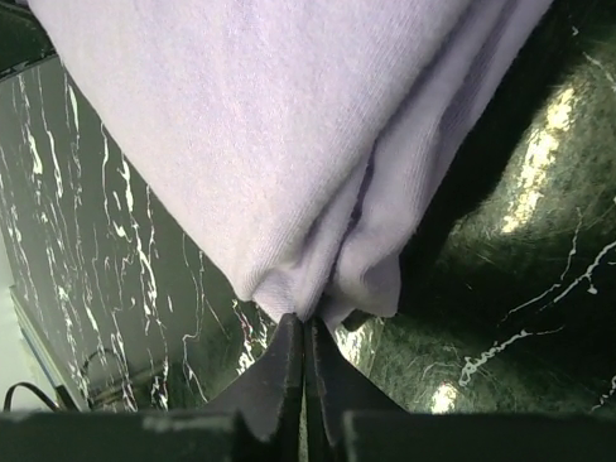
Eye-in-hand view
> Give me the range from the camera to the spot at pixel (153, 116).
The range from the camera to the spot at pixel (153, 116) is 6.6 in.
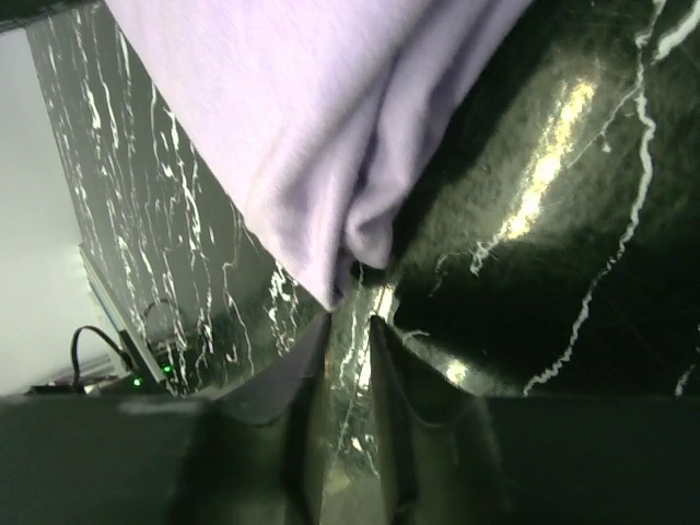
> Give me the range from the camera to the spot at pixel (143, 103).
The range from the camera to the spot at pixel (143, 103) is 10.7 in.
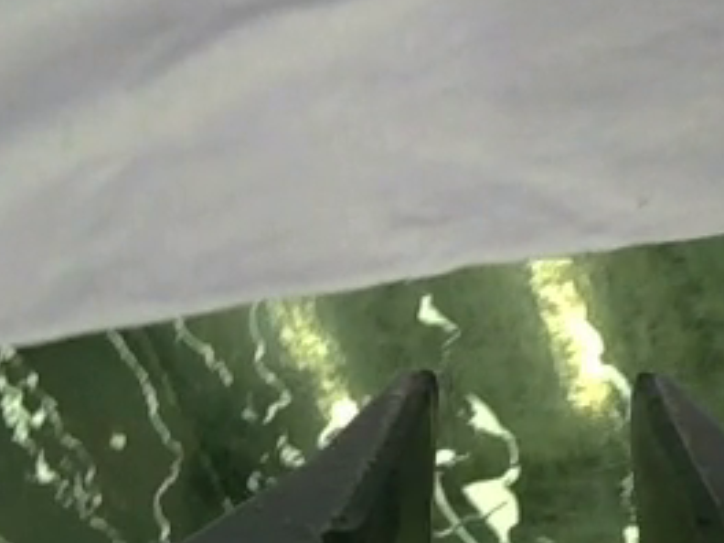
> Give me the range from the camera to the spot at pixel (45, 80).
The range from the camera to the spot at pixel (45, 80) is 11.4 in.
